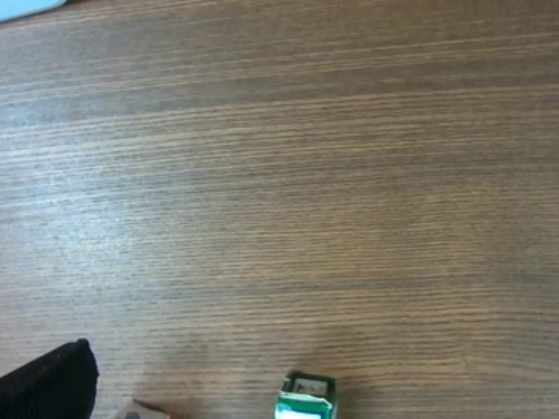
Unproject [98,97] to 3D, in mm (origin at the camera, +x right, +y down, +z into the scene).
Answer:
(-97, -61, 284)

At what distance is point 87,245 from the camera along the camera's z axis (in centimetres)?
28.7

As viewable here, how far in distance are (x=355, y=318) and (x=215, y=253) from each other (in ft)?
0.264

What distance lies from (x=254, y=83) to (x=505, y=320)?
0.176 m

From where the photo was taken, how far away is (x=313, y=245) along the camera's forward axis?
262mm

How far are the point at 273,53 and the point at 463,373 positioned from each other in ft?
0.625

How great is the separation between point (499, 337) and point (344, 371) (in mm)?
79

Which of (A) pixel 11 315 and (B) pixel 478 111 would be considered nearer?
(B) pixel 478 111

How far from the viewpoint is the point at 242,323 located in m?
0.270

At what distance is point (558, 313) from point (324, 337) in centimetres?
11.7

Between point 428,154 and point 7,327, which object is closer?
point 428,154

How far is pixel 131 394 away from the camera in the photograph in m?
0.284

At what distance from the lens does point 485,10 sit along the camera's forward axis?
0.792 ft

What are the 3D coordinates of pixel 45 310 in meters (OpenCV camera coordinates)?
(-0.125, 0.055, 0.293)

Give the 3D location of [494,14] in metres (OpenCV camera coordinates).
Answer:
(0.109, -0.099, 0.241)

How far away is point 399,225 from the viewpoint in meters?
0.253

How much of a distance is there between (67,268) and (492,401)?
23.3 centimetres

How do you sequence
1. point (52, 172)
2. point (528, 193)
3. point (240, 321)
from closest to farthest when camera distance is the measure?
point (528, 193) → point (240, 321) → point (52, 172)

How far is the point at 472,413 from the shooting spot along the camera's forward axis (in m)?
0.247

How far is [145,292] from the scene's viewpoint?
0.921 ft

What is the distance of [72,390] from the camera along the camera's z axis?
0.093 m

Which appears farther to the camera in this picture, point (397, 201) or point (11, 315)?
point (11, 315)

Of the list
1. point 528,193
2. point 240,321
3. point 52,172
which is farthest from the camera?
point 52,172
